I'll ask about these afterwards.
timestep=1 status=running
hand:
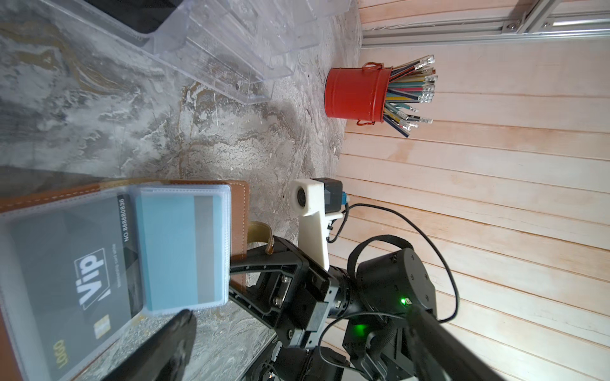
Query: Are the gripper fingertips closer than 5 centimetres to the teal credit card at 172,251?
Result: No.
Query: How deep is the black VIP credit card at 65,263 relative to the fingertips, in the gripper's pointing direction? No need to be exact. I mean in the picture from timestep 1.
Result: Roughly 2 centimetres.
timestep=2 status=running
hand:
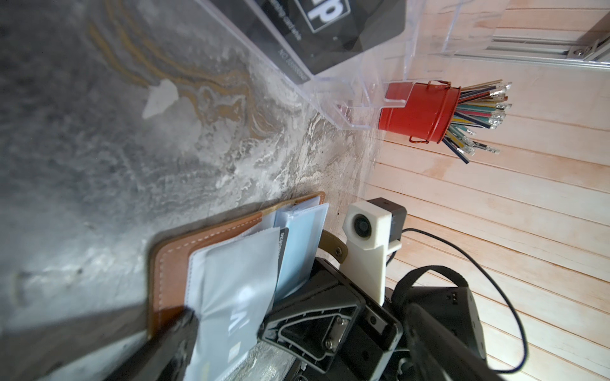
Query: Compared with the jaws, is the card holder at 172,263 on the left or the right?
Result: Left.
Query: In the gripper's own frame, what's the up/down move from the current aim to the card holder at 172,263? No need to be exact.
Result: Up 3 centimetres.
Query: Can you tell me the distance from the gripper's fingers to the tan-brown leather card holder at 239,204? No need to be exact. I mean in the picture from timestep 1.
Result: Roughly 10 centimetres.
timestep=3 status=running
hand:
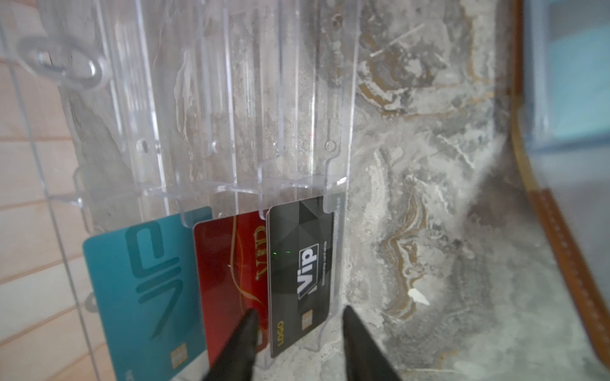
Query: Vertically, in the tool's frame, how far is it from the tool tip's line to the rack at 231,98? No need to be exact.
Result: Up 8 centimetres.
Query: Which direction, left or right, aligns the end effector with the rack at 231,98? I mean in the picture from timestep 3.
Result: Left.
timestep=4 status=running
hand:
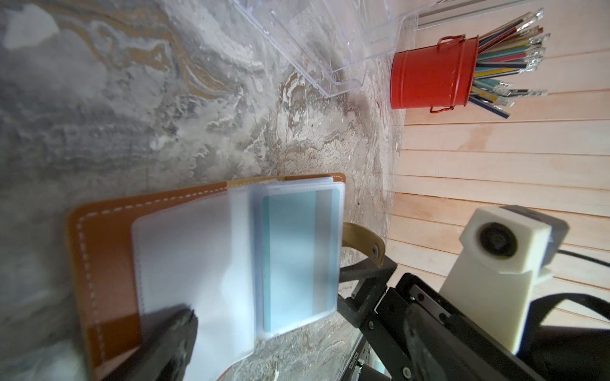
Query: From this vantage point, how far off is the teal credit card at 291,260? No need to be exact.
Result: Roughly 13 centimetres.
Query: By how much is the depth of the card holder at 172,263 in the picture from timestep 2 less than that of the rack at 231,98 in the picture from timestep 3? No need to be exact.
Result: 7 centimetres.
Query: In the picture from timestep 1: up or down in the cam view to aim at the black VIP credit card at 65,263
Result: Up.
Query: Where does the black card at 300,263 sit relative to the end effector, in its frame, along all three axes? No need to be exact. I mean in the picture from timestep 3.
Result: Right 0 centimetres, then up 0 centimetres, then forward 3 centimetres.
